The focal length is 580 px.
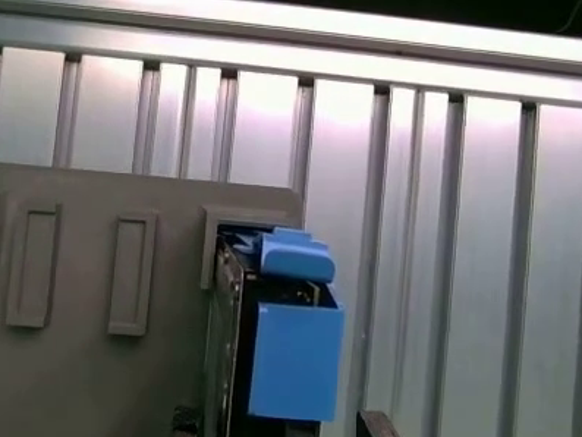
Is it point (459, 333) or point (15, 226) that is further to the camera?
point (459, 333)

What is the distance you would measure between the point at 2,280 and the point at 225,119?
133mm

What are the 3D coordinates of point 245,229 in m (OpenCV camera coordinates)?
(-0.021, 0.005, 0.268)

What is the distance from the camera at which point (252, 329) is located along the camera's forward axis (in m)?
0.137

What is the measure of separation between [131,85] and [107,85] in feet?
0.038

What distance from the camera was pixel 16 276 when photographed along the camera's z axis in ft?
0.857

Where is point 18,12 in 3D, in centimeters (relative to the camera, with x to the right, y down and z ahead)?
(-13.7, -10.4, 27.5)

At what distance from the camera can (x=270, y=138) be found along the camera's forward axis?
0.293 m

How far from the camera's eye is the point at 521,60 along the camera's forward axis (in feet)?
1.016

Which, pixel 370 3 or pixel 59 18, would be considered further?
pixel 370 3

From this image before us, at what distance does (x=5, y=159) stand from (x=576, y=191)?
294 mm

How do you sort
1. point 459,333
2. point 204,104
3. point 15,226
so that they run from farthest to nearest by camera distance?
1. point 459,333
2. point 204,104
3. point 15,226

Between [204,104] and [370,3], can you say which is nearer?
[204,104]

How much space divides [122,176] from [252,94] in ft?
0.253

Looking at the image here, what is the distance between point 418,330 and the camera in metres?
0.306

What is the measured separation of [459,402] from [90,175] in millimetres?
219

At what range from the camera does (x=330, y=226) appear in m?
0.298

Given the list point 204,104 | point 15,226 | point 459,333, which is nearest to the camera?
point 15,226

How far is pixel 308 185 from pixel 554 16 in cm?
108.0

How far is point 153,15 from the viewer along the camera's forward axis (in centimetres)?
28.1

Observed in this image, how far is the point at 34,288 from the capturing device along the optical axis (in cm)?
26.3

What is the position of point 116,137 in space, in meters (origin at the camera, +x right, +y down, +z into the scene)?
(-0.087, -0.041, 0.281)

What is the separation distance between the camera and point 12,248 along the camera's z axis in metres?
0.265
